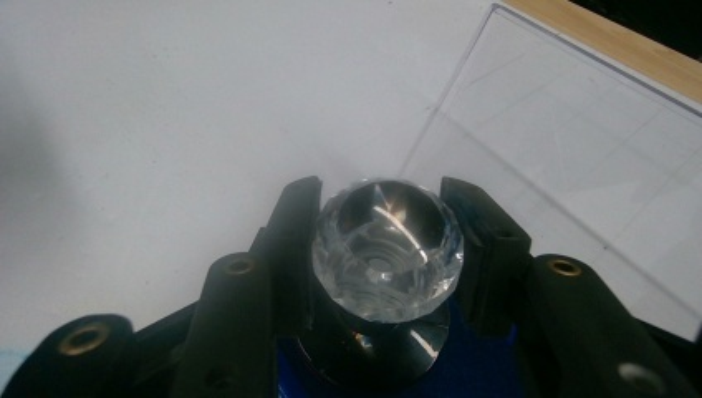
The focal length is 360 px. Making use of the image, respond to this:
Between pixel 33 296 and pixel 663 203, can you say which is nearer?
pixel 33 296

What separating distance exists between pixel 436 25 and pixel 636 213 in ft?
0.624

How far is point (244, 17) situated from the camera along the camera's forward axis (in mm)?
273

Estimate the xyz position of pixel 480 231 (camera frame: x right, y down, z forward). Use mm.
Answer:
(29, 7, 79)

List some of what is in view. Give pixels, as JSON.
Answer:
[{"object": "clear faceted knob", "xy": [386, 249]}]

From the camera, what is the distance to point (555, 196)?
188 mm

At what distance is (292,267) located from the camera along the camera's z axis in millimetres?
76

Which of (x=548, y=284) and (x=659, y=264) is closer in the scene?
(x=548, y=284)

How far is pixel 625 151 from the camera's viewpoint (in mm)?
210

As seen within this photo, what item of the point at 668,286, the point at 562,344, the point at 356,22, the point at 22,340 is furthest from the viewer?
the point at 356,22

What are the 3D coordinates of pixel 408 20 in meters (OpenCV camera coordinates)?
(0.046, -0.140, 0.283)

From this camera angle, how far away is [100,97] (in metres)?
0.214

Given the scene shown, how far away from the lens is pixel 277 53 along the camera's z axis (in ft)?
0.816

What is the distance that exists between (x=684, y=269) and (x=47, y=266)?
0.936ft

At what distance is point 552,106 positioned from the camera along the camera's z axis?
0.231 m

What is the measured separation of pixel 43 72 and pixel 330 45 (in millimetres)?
184

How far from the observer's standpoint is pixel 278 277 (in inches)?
2.97

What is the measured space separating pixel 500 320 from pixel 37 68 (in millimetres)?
294
